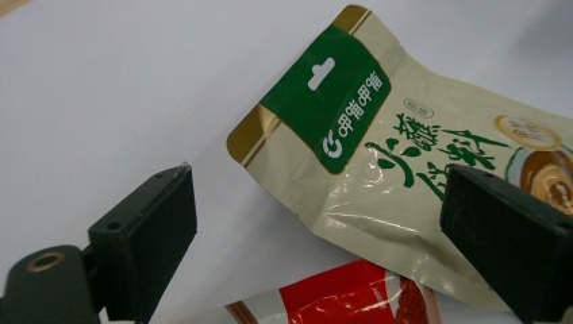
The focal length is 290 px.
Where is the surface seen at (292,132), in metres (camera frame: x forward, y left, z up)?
(0.126, -0.002, 0.012)

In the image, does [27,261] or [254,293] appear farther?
[254,293]

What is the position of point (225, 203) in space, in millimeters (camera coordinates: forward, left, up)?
(153, 32, -21)

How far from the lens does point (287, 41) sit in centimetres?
20.2

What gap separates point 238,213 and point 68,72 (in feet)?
0.56

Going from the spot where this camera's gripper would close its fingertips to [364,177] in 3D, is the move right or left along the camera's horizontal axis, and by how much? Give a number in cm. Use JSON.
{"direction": "right", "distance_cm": 2.6}

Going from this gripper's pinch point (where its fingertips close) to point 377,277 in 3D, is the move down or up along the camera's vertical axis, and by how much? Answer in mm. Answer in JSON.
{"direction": "down", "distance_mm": 38}

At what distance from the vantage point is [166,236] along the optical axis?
0.08m

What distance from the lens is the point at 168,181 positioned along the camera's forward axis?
8.4 centimetres

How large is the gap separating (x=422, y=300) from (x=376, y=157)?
63 mm

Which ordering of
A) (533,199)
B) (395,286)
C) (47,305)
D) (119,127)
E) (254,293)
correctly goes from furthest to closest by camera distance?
1. (119,127)
2. (254,293)
3. (395,286)
4. (533,199)
5. (47,305)

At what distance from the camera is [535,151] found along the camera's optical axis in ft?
0.44

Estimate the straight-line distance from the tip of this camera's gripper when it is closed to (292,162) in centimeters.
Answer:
1.3

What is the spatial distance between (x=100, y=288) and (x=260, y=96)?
140mm

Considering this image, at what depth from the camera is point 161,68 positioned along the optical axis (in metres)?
0.20

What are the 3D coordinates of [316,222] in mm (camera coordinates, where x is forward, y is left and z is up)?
(121, -12, -25)

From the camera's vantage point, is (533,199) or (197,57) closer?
(533,199)

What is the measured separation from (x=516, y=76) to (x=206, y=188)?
7.56 inches

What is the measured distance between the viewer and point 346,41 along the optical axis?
157 millimetres

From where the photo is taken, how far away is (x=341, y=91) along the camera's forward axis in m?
0.15

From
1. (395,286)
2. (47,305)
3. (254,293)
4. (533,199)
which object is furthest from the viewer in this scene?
(254,293)

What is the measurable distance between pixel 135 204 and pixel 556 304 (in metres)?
0.10

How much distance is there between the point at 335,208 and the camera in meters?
0.13

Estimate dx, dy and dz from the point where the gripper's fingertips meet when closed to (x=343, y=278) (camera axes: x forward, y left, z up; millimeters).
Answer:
(3, -13, -39)

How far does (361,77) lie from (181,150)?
10.9cm

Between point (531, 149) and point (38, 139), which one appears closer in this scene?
point (531, 149)

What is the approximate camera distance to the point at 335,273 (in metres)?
0.12
